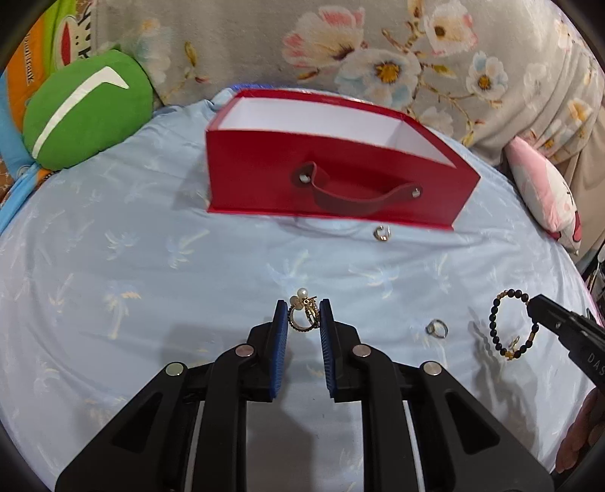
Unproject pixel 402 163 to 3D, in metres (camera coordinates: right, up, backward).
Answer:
(0.102, 0.084, -0.211)

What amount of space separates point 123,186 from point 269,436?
1.121 ft

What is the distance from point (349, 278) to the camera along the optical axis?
0.664 feet

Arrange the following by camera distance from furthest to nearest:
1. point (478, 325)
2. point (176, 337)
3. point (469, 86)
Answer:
point (469, 86) > point (478, 325) > point (176, 337)

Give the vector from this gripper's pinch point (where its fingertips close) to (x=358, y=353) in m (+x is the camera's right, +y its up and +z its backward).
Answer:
(0.019, -0.002, 0.058)

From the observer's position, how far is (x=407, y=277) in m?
0.212

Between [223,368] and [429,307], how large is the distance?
193 millimetres

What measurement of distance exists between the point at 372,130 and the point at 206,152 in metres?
0.351

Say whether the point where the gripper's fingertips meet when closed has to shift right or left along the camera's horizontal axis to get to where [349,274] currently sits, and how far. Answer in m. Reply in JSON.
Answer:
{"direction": "right", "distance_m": 0.042}

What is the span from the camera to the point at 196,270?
0.607 ft

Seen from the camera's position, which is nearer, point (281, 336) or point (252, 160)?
point (281, 336)

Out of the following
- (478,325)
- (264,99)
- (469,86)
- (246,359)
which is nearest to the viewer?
(246,359)

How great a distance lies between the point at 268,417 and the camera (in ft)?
0.380

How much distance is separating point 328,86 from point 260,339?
59.1 cm

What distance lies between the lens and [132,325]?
0.138 m

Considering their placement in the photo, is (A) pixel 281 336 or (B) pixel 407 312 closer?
(A) pixel 281 336

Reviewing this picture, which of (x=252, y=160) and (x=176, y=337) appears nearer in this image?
(x=176, y=337)

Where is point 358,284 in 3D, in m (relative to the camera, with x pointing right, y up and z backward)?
(0.049, -0.034, -0.199)

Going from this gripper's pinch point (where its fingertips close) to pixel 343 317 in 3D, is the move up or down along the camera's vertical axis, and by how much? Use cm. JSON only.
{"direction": "down", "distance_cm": 2.1}

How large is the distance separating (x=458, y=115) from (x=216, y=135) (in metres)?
0.685

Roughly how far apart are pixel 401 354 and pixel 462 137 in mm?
703

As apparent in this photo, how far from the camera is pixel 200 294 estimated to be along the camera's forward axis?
17.0cm

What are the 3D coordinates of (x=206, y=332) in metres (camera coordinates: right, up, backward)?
(-0.069, -0.062, -0.150)

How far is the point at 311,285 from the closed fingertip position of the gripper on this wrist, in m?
0.062

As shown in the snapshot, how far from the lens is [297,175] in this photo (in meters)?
0.217

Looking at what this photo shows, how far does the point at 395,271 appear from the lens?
0.215m

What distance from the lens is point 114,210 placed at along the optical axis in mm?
218
